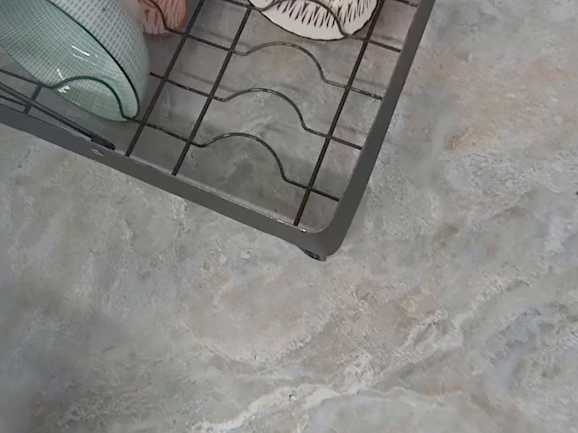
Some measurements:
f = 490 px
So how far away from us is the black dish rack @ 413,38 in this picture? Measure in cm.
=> Somewhere near 29.7 cm.
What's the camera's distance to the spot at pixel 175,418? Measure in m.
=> I'd say 0.316 m.
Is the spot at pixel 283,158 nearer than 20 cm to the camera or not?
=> no
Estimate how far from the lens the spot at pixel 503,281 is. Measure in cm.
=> Estimated at 30.1 cm.
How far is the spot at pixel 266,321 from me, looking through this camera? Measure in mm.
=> Close to 322 mm.
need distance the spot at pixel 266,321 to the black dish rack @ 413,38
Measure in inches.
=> About 7.5 in.
